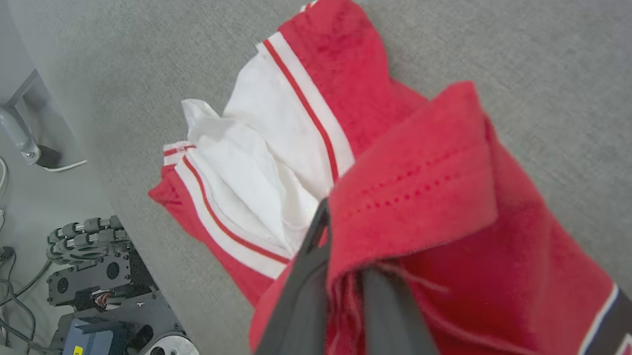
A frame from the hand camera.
Give the depth of pixel [73, 351] relative to the camera. -> approximately 19.2 in
Give the depth of pixel [603, 161] relative to the camera. -> approximately 5.8 in
Give the depth of pixel [563, 141] relative to the camera. -> approximately 6.1 in
